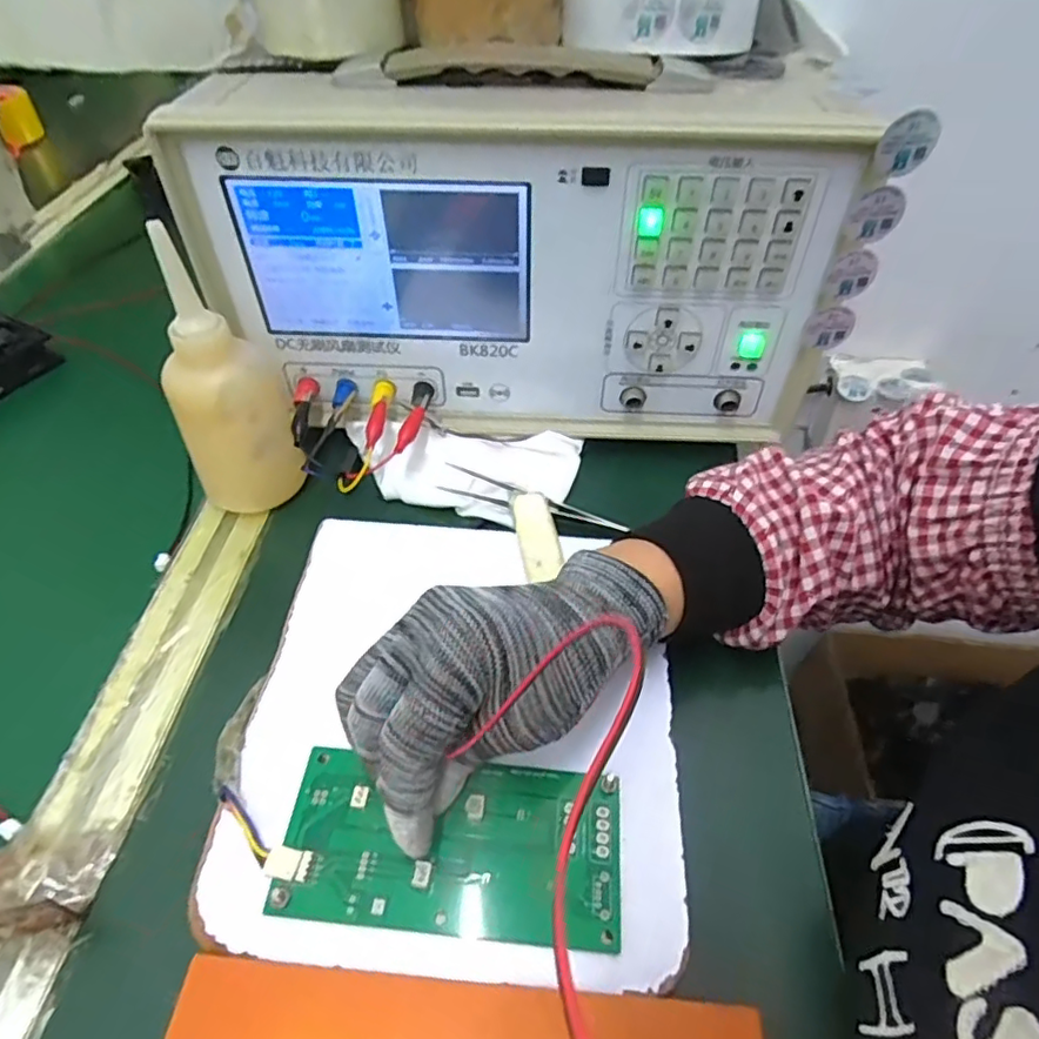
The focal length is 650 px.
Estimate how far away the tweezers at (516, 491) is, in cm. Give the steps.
Edges: (445, 464), (630, 530)
True size across the line of sight ~ 11.9 cm
Size in pixels = sqrt((630 - 445)**2 + (530 - 464)**2) = 196 px
Depth = focal length * true size / size in pixels = 650 * 11.9 / 196 = 39.5 cm
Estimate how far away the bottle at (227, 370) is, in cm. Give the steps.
Edges: (155, 219), (273, 509)
True size across the line of sight ~ 17.8 cm
Size in pixels = sqrt((273 - 155)**2 + (509 - 219)**2) = 313 px
Depth = focal length * true size / size in pixels = 650 * 17.8 / 313 = 37.0 cm
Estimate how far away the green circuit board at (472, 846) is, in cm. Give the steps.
Edges: (285, 832), (620, 868)
True size across the line of sight ~ 13.6 cm
Size in pixels = sqrt((620 - 285)**2 + (868 - 832)**2) = 337 px
Depth = focal length * true size / size in pixels = 650 * 13.6 / 337 = 26.2 cm
